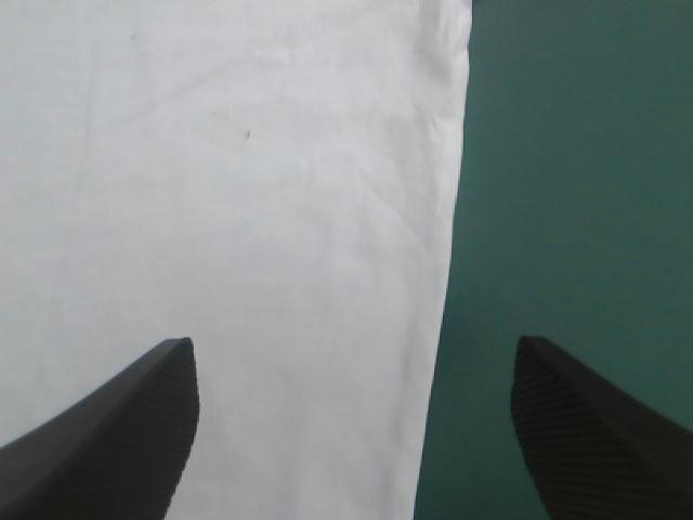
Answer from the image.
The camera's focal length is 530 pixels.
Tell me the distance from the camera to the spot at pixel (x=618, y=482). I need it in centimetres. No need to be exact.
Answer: approximately 8 centimetres
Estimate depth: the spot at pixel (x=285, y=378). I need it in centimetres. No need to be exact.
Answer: approximately 22 centimetres
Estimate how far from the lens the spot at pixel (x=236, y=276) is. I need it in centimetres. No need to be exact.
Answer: approximately 22 centimetres
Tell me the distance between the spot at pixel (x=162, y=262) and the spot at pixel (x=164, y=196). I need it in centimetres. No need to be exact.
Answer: approximately 3 centimetres
